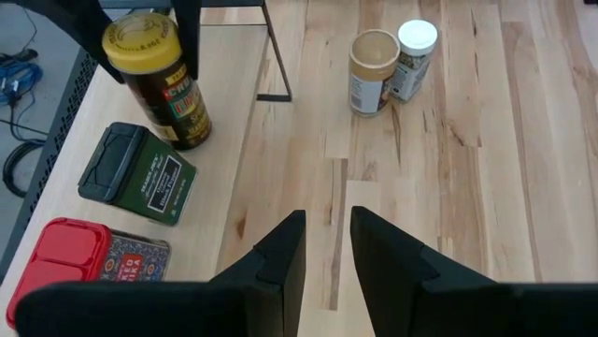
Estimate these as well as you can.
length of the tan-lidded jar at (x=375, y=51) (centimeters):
11.2
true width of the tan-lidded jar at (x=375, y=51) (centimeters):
5.0
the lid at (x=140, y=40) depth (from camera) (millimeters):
192
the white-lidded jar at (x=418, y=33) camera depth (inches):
14.0
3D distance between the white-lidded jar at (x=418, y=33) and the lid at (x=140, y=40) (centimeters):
30.2
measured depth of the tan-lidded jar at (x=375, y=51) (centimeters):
35.3
